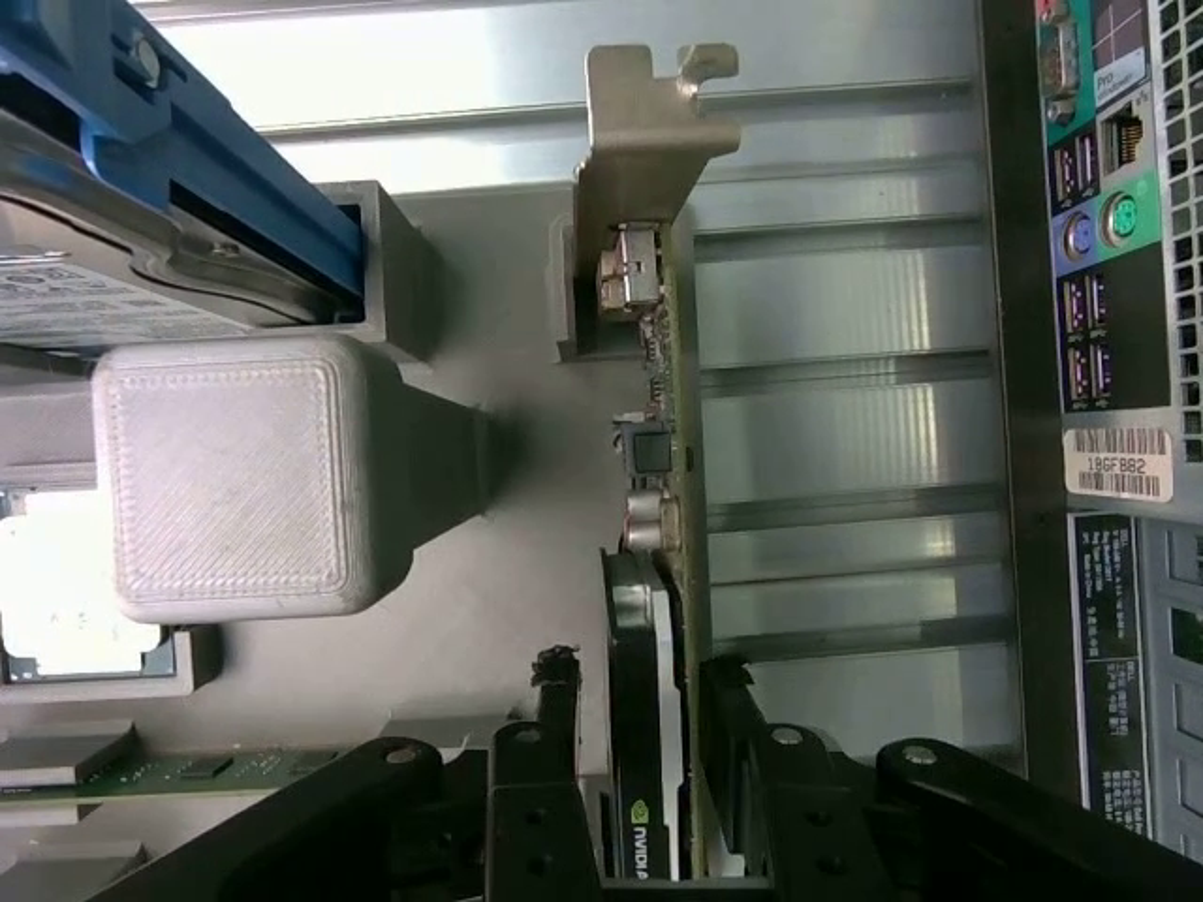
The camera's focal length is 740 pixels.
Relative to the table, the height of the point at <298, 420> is 14.3 centimetres.
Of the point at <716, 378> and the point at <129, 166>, the point at <129, 166> is higher.
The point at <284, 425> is 14.3 centimetres above the table.
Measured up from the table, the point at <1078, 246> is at 2.8 centimetres.
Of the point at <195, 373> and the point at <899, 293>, the point at <195, 373> is higher.
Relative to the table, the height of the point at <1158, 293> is 5.2 centimetres.
